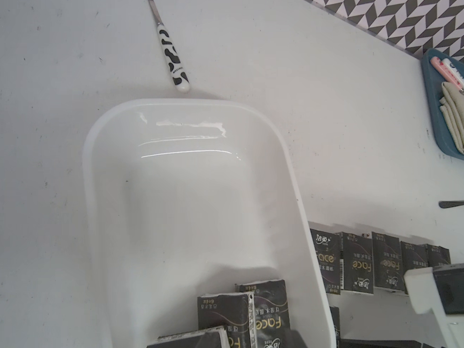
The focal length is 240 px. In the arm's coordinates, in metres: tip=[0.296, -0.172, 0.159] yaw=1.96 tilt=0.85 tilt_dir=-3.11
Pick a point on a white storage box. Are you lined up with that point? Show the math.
White storage box: pixel (196, 217)
Spot straight below the gripper: (176, 300)
Gap right in the image: about 0.017 m
Gap up in the image: about 0.073 m
Image right, in the arm's axes = (cos(yaw), sin(yaw)) = (cos(1.96), sin(1.96)) = (-0.379, 0.925)
Image up, in the arm's axes = (-sin(yaw), cos(yaw)) = (-0.925, -0.379)
Move = gap right * image right + gap up * image up = 0.017 * (-0.379, 0.925) + 0.073 * (-0.925, -0.379) = (-0.074, -0.012) m
Target = tip + move = (0.296, -0.172) + (-0.074, -0.012) = (0.222, -0.184) m
Length of the move = sqrt((-0.074)^2 + (-0.012)^2) = 0.075 m
Lined up (within 0.02 m)? 0.075 >= 0.02, so no
